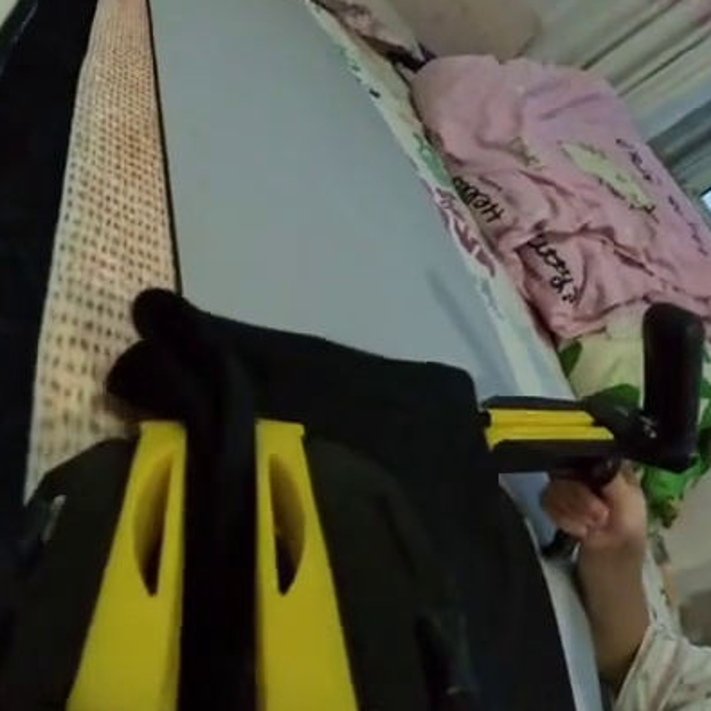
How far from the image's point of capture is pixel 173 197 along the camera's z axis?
0.902 ft

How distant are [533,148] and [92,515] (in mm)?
1308

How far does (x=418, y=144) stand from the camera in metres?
1.049

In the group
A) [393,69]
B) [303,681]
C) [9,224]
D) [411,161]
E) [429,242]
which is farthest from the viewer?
[393,69]

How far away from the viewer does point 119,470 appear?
0.091 metres

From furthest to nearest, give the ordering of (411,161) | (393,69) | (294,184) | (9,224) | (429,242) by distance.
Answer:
1. (393,69)
2. (411,161)
3. (429,242)
4. (294,184)
5. (9,224)

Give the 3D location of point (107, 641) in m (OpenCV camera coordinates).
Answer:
(-0.034, 0.041, 0.058)

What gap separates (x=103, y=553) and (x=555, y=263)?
3.729ft

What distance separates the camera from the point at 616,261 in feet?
3.631

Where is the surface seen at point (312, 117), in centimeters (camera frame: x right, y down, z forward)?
(-4.0, -28.5, 57.9)

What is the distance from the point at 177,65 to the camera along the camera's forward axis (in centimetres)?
38.9

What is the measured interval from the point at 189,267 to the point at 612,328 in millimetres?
1110

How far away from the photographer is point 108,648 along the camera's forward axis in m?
0.057

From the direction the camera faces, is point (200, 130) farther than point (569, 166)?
No

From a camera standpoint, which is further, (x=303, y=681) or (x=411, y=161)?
(x=411, y=161)

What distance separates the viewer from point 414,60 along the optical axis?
1669 mm

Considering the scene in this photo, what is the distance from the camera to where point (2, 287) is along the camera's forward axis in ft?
0.528

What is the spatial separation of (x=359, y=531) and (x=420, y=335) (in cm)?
37.1

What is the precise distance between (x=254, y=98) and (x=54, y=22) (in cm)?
22.6

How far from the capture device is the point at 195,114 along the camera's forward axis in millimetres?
358

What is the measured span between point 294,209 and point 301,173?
0.073 metres

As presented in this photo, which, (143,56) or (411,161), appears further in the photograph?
(411,161)

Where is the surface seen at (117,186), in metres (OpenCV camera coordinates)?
(-0.122, -0.094, 0.243)
